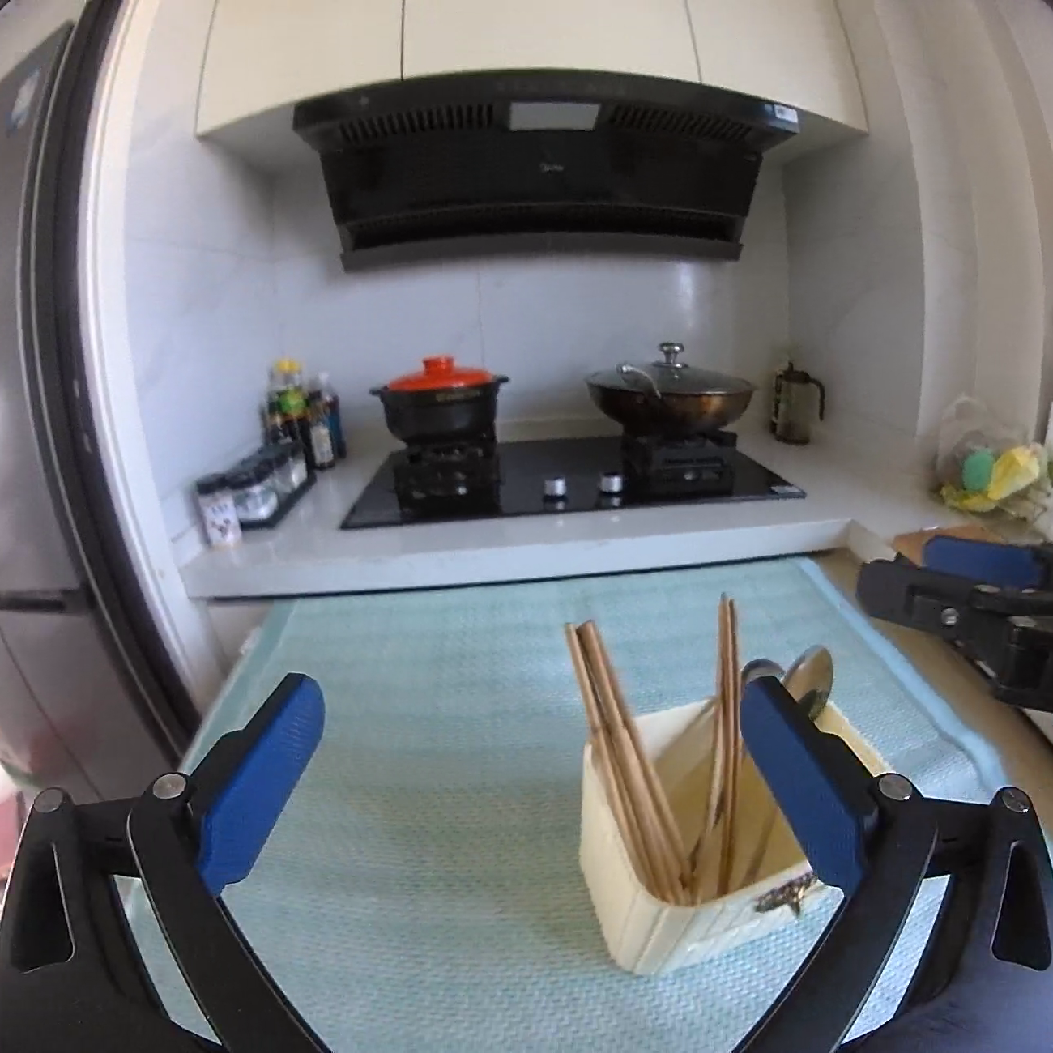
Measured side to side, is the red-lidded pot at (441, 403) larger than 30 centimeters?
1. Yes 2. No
2.
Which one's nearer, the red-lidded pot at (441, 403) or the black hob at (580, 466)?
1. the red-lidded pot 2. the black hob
1.
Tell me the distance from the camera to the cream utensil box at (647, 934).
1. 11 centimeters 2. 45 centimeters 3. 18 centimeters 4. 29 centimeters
3.
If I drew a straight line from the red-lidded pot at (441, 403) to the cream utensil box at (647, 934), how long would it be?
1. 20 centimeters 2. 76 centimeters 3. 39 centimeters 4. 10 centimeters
2.
